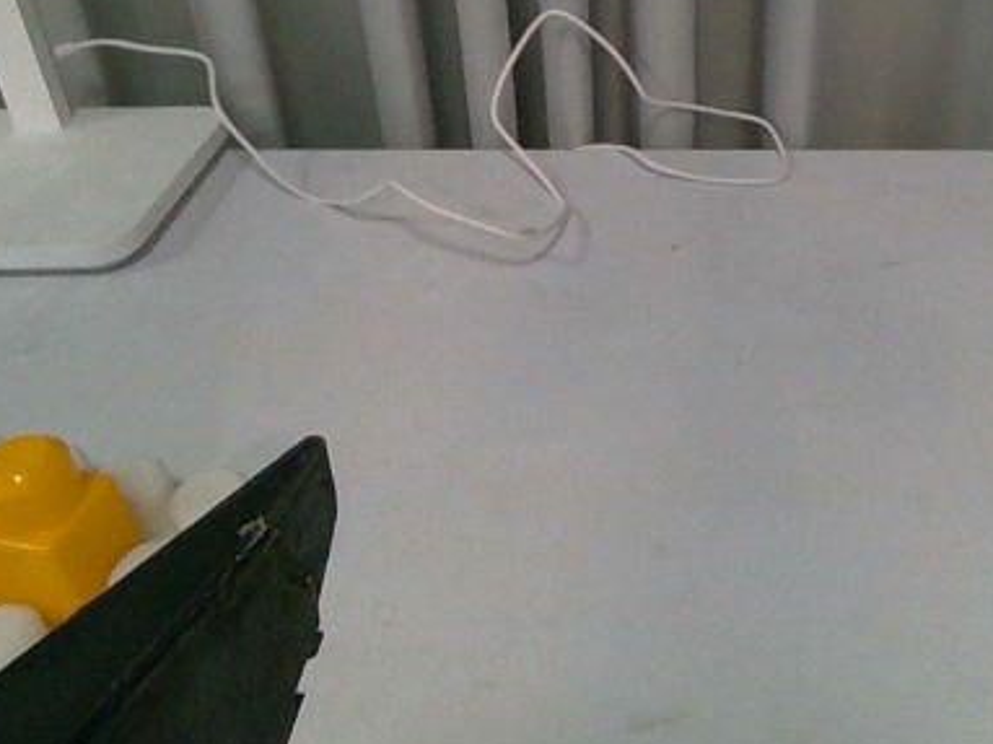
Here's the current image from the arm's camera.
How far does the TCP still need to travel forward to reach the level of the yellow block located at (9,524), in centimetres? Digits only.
12.5
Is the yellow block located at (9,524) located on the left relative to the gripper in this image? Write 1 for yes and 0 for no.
1
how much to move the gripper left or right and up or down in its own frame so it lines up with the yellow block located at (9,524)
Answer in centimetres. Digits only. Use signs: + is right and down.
-18.3, 13.9
